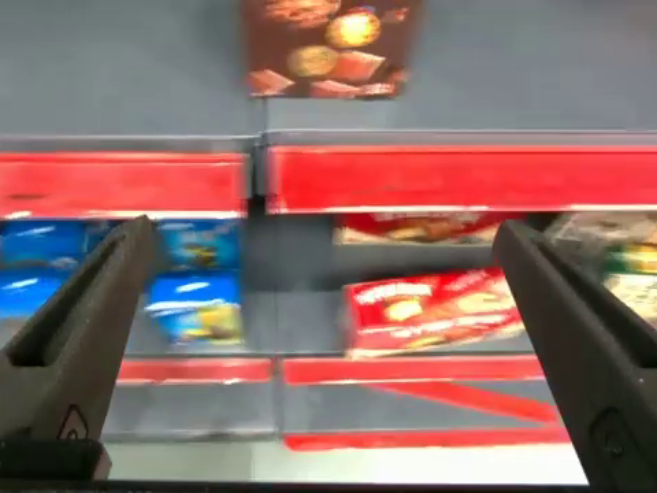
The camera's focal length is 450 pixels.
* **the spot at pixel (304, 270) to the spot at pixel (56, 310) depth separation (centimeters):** 60.2
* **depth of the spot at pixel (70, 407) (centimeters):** 7.5
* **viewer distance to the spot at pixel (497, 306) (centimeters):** 58.1
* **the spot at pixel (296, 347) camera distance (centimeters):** 62.3
